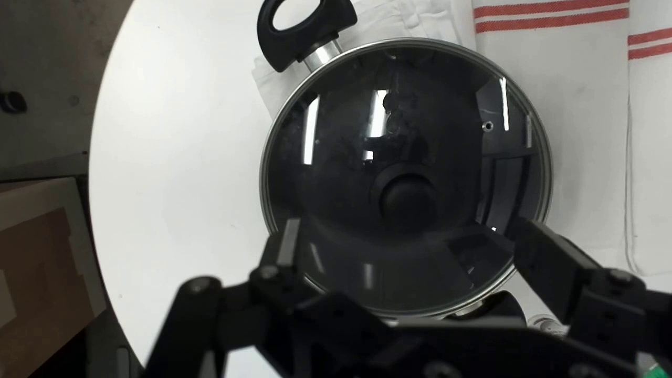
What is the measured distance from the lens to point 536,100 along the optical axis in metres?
0.41

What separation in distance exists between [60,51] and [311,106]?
1350 mm

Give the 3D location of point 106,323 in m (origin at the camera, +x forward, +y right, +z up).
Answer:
(0.999, -0.595, -0.345)

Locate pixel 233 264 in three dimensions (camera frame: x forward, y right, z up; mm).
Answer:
(510, -136, -97)

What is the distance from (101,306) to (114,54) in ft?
1.94

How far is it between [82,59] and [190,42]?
110.3 centimetres

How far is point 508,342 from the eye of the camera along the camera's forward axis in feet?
0.30

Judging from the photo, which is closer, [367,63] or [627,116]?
[367,63]

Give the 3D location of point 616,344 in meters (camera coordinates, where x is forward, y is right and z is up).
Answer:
(0.084, 0.061, -0.034)

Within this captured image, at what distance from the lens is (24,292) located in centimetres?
63.0

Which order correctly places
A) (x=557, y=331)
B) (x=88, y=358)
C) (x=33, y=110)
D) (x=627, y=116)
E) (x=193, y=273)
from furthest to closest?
(x=33, y=110), (x=88, y=358), (x=193, y=273), (x=557, y=331), (x=627, y=116)

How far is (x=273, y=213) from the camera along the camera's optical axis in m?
0.37

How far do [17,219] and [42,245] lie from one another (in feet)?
0.22

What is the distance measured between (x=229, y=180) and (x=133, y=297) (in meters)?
0.22

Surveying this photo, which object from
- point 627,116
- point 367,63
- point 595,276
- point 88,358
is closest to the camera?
point 595,276

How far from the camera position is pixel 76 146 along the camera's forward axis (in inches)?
52.88

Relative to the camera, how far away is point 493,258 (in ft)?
1.12

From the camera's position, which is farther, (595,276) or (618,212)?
(618,212)

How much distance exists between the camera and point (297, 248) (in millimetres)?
133

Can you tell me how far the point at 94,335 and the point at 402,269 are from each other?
3.272ft

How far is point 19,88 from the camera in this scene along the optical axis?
131.7 cm

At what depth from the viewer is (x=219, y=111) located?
0.46 meters

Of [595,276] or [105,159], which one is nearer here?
[595,276]
